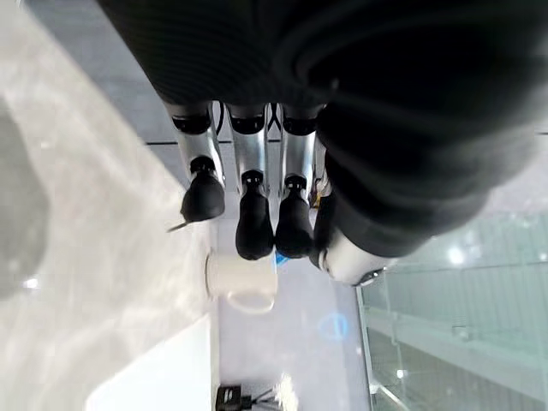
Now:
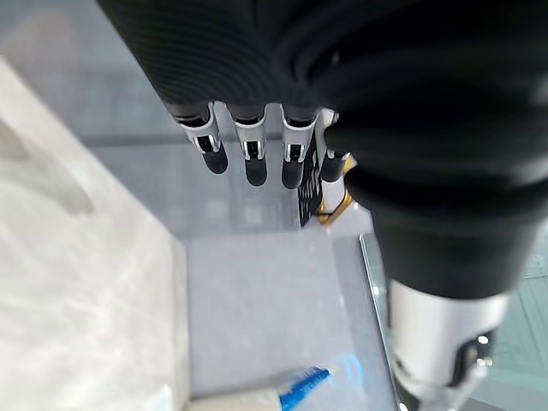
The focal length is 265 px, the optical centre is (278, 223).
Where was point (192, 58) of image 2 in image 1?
on the gripper
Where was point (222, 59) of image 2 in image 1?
on the gripper
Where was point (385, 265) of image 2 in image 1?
on the gripper
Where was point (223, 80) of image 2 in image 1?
on the gripper
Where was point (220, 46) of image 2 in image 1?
on the gripper
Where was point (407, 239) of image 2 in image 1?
on the gripper
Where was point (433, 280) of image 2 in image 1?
on the gripper
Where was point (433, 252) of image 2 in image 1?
on the gripper
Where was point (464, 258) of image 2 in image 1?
on the gripper
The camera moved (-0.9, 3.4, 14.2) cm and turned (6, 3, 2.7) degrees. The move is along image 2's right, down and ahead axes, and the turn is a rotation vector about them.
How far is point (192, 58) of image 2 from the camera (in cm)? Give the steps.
Same point in image 1: it moves with the camera, so can't triangulate
Estimated depth ≈ 6.9 cm
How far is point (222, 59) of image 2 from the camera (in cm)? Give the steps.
Same point in image 1: it moves with the camera, so can't triangulate
Estimated depth ≈ 6.8 cm
